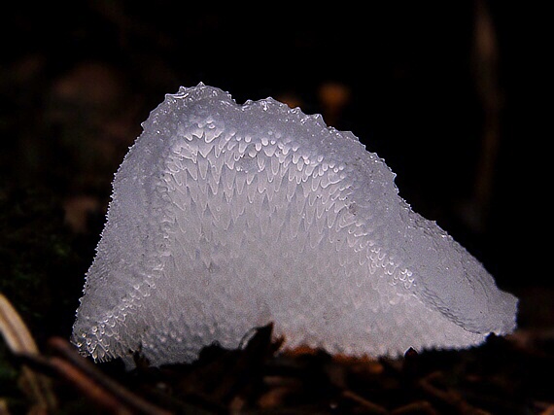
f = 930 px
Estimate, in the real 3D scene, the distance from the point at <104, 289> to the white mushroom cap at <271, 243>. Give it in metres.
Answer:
0.017 meters
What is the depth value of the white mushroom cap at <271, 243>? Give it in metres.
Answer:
0.088 meters
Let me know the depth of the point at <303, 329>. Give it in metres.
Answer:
0.093 meters
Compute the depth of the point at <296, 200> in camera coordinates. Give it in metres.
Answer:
0.087 meters
